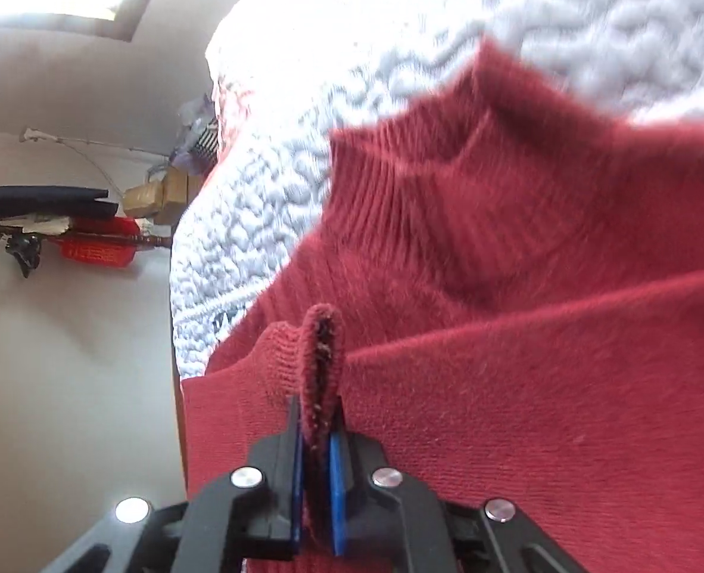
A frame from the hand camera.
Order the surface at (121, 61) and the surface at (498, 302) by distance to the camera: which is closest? surface at (498, 302)
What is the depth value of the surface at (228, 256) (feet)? 1.2
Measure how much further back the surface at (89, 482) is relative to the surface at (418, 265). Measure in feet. 4.4
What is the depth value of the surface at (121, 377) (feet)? 5.9
